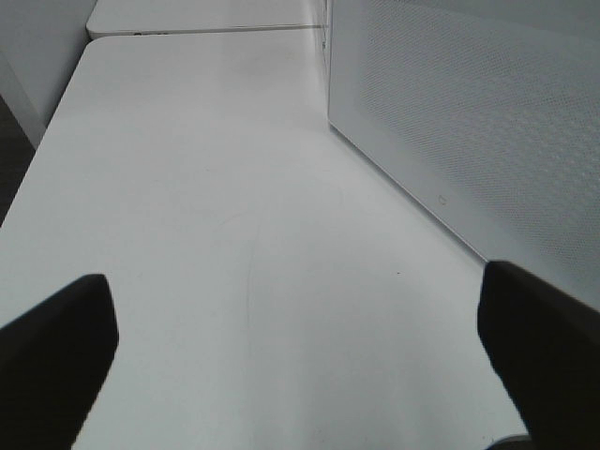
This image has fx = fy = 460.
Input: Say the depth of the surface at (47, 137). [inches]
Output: 22.2
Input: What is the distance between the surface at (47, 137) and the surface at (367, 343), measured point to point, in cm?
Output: 45.0
